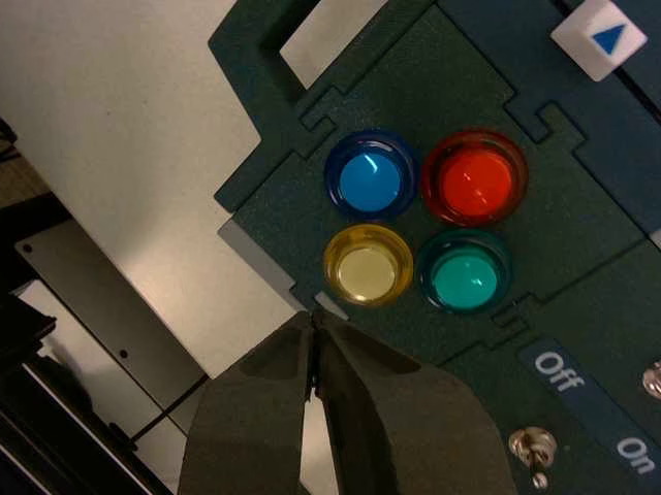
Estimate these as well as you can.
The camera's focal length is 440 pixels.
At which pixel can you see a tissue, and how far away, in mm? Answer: This photo doesn't show any tissue.
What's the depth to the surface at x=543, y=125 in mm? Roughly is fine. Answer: 143 mm
